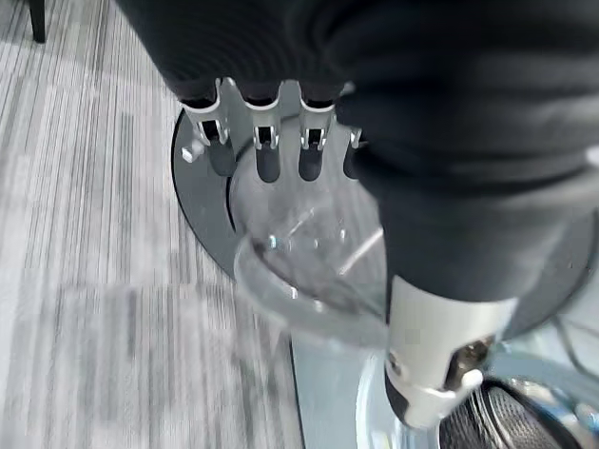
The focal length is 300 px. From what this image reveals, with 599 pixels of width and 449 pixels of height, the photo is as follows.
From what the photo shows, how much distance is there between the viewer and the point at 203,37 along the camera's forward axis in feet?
0.232

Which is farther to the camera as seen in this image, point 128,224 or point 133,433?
point 128,224

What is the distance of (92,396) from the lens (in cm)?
48.6

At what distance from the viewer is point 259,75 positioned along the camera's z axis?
80mm

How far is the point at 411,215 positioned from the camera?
76 millimetres

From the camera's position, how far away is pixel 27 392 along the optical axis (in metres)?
0.444

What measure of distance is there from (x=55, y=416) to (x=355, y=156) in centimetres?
62.2

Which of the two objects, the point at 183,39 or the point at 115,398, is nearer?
the point at 183,39

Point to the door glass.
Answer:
(308, 270)

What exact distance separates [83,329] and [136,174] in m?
0.352

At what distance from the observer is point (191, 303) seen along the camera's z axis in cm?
64.4

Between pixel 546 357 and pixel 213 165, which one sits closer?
pixel 213 165

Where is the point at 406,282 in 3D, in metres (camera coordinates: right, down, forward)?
(0.033, 0.018, 0.090)

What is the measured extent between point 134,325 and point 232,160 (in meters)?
0.536

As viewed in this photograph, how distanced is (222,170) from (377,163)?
0.384 ft

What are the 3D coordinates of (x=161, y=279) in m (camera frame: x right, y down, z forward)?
(-0.293, 0.117, 0.631)

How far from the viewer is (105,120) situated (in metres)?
0.719

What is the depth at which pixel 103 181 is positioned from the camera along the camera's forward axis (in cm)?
65.6
